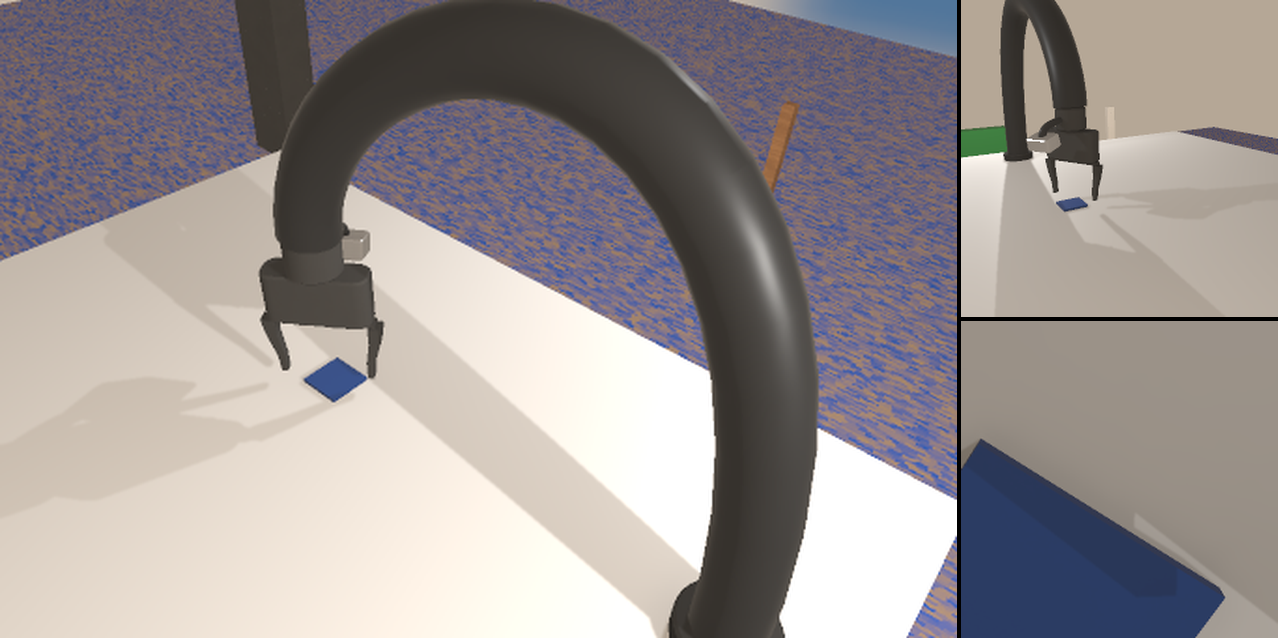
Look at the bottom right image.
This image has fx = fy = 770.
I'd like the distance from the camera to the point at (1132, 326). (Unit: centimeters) Maybe 12.5 cm.
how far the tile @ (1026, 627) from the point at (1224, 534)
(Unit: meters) About 0.038 m.
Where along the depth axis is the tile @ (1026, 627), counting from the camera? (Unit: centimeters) Looks like 13.2 cm.
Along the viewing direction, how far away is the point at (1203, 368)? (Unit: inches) The camera is 5.1 in from the point at (1203, 368).
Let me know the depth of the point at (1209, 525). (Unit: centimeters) Roughly 13.5 cm.
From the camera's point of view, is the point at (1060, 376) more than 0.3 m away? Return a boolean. false
